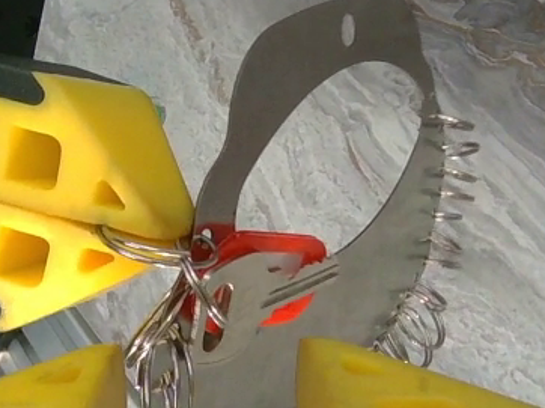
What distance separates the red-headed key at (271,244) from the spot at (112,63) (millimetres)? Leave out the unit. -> 312
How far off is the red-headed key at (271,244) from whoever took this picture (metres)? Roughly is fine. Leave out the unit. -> 0.13
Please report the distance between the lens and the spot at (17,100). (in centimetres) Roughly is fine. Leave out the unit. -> 10
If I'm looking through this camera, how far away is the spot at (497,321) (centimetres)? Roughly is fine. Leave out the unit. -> 26
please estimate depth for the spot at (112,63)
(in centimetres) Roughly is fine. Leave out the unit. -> 40
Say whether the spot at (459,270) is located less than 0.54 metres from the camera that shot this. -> Yep.
